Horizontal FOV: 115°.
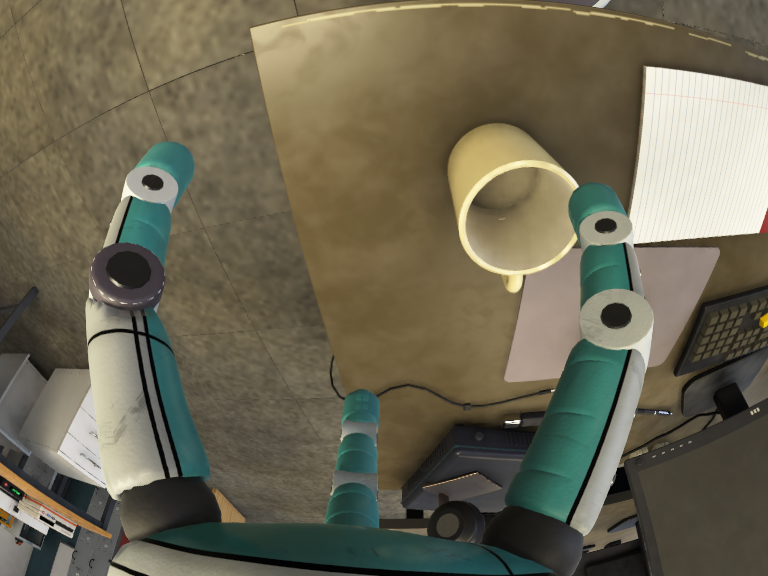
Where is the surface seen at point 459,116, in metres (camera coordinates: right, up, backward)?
(0.056, 0.128, -0.263)

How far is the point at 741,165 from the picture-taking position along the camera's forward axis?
247 mm

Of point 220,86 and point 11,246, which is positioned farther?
point 11,246

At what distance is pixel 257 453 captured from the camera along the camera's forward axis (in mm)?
2309

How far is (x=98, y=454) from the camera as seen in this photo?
166.6cm

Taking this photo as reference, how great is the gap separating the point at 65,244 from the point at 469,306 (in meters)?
1.71

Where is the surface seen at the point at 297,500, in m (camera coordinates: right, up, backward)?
(-0.751, -1.845, -2.921)

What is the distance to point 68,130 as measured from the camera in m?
0.94

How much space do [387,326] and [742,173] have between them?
0.42m

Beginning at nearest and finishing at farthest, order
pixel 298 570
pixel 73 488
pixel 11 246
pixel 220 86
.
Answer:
pixel 298 570
pixel 220 86
pixel 11 246
pixel 73 488

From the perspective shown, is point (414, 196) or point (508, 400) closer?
point (414, 196)

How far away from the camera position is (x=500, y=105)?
0.26 meters

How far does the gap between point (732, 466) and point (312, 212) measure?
0.65 m

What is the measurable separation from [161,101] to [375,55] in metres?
1.02

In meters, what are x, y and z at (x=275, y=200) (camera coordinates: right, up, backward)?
(-0.335, 0.270, -1.131)

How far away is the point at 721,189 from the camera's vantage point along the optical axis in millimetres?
268

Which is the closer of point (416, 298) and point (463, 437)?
point (416, 298)

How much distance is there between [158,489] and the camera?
41 mm

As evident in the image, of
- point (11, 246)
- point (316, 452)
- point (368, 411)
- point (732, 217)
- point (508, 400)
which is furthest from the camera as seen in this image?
point (316, 452)

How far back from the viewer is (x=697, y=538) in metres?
0.31

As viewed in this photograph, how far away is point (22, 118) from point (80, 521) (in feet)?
6.51

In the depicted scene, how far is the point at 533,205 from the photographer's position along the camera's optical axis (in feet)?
0.92

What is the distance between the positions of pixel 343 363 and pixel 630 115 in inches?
15.64
